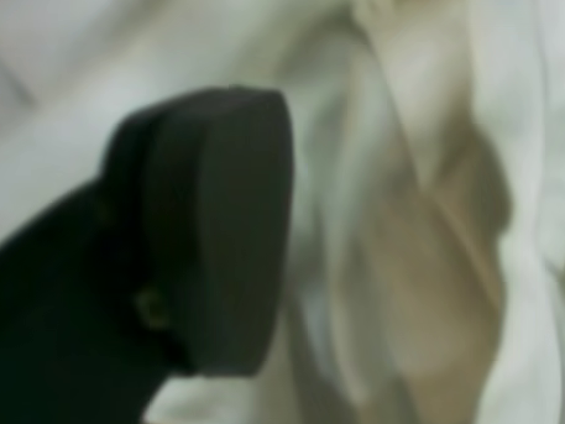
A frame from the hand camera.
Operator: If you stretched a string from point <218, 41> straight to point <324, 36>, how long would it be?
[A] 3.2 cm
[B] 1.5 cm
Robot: A
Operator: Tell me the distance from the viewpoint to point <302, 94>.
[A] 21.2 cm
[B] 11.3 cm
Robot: A
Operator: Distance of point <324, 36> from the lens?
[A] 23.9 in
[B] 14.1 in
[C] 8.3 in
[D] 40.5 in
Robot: C
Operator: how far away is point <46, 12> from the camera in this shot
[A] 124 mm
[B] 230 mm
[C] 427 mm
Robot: B
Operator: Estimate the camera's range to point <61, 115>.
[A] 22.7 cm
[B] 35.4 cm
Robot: A
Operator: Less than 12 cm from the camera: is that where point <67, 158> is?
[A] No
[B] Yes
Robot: A
